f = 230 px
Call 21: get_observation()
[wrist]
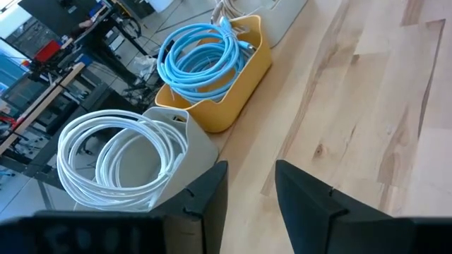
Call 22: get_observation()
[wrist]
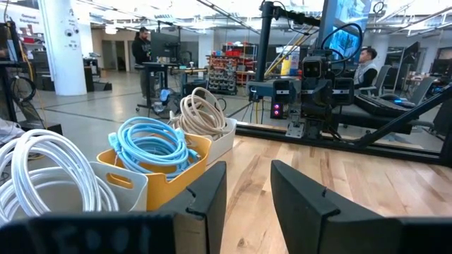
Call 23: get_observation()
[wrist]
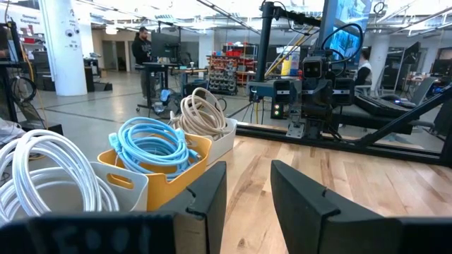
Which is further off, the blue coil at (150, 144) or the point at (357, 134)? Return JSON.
{"estimate": "point at (357, 134)"}
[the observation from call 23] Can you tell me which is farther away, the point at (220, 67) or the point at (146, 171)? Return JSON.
{"estimate": "point at (220, 67)"}
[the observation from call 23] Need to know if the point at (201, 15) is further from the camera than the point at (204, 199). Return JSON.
{"estimate": true}
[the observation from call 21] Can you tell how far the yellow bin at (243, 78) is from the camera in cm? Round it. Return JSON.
{"estimate_cm": 36}
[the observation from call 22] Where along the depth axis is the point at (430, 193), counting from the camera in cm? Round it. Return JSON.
{"estimate_cm": 40}
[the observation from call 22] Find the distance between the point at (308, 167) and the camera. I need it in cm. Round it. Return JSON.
{"estimate_cm": 49}
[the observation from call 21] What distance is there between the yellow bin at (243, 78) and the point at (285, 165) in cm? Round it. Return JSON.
{"estimate_cm": 28}
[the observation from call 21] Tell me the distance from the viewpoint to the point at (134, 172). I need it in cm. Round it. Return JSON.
{"estimate_cm": 38}
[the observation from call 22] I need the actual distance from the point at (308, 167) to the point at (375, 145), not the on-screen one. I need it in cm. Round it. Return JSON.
{"estimate_cm": 25}
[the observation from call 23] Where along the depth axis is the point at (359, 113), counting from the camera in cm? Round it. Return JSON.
{"estimate_cm": 71}
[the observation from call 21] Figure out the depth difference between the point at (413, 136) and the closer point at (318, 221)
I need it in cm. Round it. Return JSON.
{"estimate_cm": 16}
